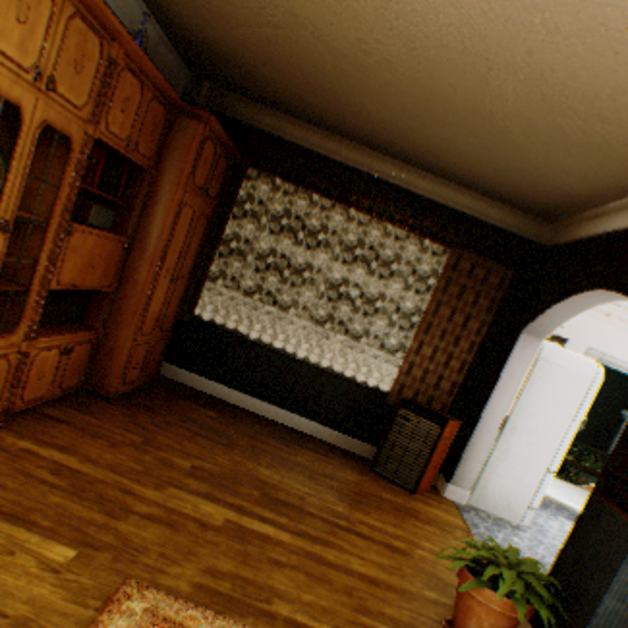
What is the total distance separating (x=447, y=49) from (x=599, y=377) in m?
4.42

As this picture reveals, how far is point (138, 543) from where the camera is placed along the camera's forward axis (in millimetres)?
3192

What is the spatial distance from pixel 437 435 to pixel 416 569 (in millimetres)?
2206

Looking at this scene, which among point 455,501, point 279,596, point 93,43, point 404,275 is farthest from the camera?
point 404,275

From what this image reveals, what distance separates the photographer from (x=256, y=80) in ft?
20.7

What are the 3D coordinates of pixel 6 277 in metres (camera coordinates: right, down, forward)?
(-1.97, -0.20, 4.00)

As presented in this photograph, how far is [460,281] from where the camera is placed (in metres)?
7.15

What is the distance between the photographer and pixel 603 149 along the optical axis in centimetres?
453

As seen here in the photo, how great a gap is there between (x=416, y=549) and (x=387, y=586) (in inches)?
39.0

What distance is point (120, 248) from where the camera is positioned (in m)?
5.19

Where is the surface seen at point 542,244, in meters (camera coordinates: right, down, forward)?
(2.51, -0.69, 7.18)

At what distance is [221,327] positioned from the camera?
7.47 m

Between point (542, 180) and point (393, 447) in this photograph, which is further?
point (393, 447)

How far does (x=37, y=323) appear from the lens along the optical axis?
13.5ft

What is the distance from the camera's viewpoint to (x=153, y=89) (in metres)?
4.80

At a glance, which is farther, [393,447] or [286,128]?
[286,128]

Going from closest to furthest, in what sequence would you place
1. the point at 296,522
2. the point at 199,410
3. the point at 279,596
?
1. the point at 279,596
2. the point at 296,522
3. the point at 199,410

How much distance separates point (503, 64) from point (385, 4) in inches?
29.9

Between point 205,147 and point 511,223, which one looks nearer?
point 205,147

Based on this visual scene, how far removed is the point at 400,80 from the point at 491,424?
12.5 ft

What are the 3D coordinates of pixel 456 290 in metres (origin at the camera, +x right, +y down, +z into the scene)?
(1.59, -0.19, 7.15)

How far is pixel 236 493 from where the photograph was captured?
4502 millimetres

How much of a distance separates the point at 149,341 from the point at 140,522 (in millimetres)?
2793
